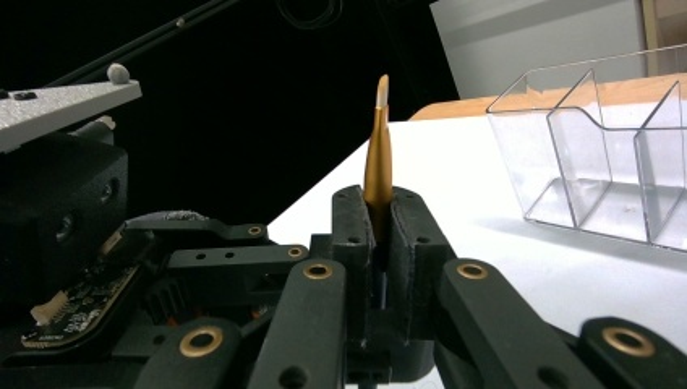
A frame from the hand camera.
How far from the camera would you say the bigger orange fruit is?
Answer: not in frame
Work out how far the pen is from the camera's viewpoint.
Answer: around 10.6 cm
